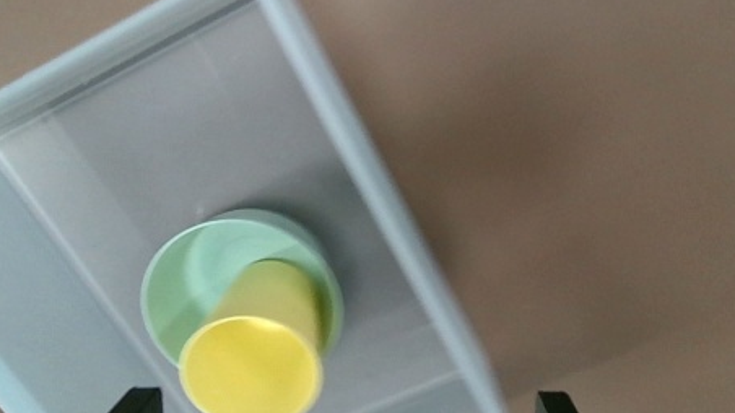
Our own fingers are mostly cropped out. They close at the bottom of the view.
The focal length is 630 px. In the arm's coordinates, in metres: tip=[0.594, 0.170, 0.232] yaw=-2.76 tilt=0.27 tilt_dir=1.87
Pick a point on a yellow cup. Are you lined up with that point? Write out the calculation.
Yellow cup: at (251, 363)
Spot straight below the gripper: (382, 128)
Gap right in the picture ≈ -0.062 m
Gap up in the picture ≈ -0.079 m
Picture right, in the arm's axes = (cos(yaw), sin(yaw)) = (cos(-2.76), sin(-2.76)) = (-0.928, -0.372)
Picture up, in the arm's axes = (-sin(yaw), cos(yaw)) = (0.372, -0.928)
Move = gap right · picture right + gap up · picture up = -0.062 · (-0.928, -0.372) + (-0.079) · (0.372, -0.928) = (0.028, 0.096) m
New position = tip + move = (0.594, 0.170) + (0.028, 0.096) = (0.622, 0.266) m
Distance to move = √(0.028² + 0.096²) = 0.100 m
Lined up (within 0.02 m)? 0.100 ≥ 0.02, so no
